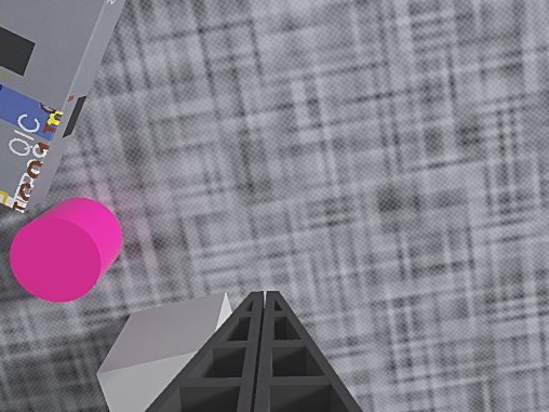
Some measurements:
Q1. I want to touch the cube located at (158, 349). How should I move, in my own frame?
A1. Left 4.7 cm, down 4.3 cm and forward 3.7 cm.

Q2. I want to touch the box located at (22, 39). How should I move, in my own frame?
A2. Left 9.9 cm, up 8.1 cm and forward 6.4 cm.

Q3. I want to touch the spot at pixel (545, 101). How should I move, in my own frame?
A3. Right 12.3 cm, up 5.3 cm and forward 8.5 cm.

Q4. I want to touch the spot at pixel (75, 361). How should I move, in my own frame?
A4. Left 10.1 cm, down 7.8 cm and forward 7.5 cm.

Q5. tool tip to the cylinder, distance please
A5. 10.1 cm.

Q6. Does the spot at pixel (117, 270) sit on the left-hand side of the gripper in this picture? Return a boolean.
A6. True

